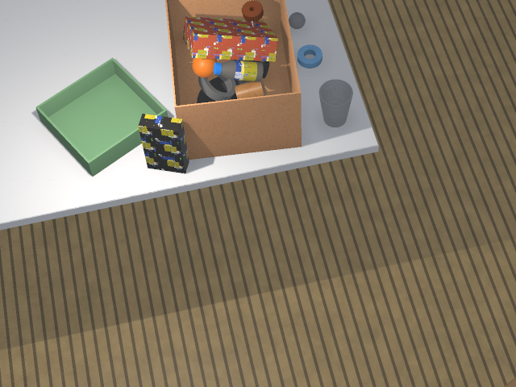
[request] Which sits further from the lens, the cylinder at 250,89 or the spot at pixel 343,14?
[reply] The spot at pixel 343,14, it's more distant.
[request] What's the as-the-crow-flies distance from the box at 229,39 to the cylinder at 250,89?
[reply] Just about 0.14 m.
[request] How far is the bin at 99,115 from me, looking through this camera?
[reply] The bin at 99,115 sits about 2.79 m away.
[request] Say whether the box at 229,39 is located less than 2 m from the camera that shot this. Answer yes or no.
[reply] no
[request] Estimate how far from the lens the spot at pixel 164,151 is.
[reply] Maybe 2.62 m.
